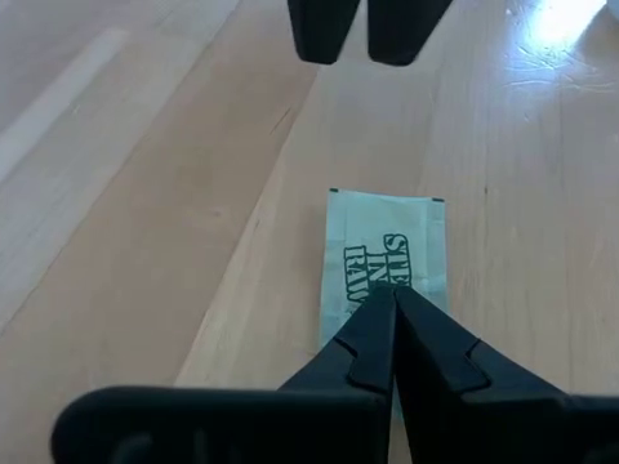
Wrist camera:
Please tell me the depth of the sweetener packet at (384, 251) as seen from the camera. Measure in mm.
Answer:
109mm.
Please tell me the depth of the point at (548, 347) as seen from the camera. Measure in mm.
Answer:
98mm.
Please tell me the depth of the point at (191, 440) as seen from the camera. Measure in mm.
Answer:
36mm.
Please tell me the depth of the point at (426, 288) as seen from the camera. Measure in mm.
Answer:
105mm.
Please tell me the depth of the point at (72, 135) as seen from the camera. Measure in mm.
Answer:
140mm.
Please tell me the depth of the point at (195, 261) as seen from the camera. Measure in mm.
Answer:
114mm.
